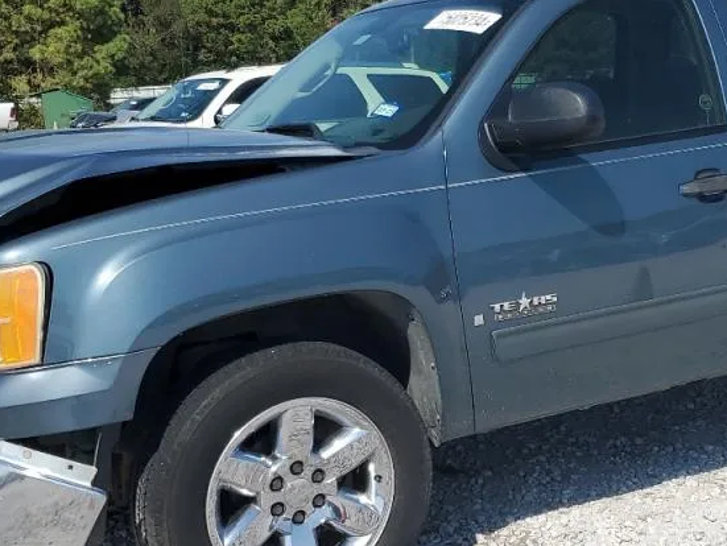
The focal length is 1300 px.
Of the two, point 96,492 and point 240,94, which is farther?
point 240,94

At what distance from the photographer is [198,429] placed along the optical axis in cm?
365

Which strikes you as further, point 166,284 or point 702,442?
point 702,442

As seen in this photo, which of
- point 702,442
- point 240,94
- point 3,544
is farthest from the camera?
point 240,94

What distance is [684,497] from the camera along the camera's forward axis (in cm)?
482

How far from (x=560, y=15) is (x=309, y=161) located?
1069 mm

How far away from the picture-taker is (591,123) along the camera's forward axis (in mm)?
3992

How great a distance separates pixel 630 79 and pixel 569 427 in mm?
1862

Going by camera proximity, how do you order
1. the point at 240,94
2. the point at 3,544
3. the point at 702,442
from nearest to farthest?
the point at 3,544 < the point at 702,442 < the point at 240,94

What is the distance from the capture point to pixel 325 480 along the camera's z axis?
3.87 meters

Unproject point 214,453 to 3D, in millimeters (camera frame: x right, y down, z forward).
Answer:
(-408, 500, 3678)

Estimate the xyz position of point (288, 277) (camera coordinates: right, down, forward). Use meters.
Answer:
(-0.21, 0.01, 3.76)

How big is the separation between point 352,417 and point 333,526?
350mm

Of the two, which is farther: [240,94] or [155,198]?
[240,94]

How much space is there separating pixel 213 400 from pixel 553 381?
3.91ft

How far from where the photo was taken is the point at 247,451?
3812 mm

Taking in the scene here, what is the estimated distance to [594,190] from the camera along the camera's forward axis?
423 cm

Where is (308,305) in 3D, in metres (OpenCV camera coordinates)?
(-0.17, 0.10, 4.05)

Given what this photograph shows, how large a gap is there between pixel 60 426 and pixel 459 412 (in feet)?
4.09

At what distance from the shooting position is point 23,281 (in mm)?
3545

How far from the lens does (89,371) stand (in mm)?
3561

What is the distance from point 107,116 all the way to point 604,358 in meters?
15.7

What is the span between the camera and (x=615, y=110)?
444 cm
